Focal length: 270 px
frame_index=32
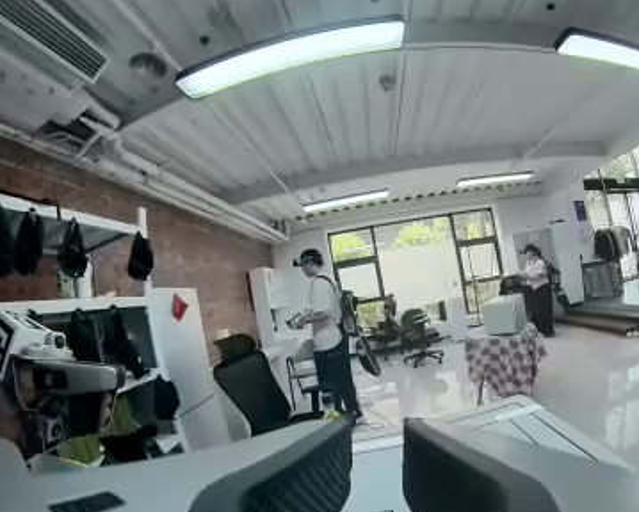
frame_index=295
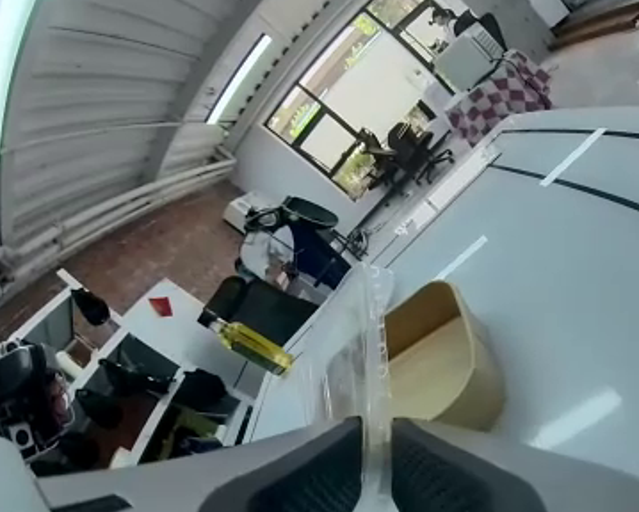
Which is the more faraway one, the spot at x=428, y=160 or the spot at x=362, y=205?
spot at x=362, y=205
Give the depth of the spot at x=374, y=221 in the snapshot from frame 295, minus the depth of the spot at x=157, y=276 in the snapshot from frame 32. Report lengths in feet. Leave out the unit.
6.6
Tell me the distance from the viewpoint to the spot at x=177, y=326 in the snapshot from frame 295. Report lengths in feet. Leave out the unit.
5.9
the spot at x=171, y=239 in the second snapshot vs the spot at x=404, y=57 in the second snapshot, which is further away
spot at x=404, y=57 in the second snapshot
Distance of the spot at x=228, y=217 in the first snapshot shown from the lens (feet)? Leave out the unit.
12.3
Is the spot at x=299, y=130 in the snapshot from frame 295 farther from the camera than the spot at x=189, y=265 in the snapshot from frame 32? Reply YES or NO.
YES
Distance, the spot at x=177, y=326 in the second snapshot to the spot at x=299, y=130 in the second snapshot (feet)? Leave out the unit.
12.8
